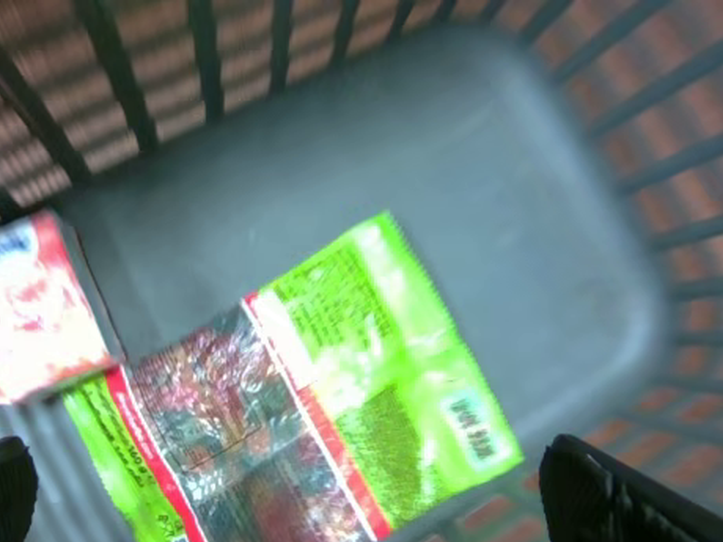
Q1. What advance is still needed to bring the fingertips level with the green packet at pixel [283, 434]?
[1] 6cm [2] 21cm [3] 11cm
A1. 3

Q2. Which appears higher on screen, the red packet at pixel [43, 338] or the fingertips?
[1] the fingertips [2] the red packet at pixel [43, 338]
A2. 2

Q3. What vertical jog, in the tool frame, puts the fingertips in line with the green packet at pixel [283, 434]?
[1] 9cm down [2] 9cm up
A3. 1

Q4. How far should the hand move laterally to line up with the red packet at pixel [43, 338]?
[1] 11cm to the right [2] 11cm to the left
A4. 2

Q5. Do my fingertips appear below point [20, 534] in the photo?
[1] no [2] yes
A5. 1

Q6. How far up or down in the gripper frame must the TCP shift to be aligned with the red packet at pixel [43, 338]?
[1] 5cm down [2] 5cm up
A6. 1

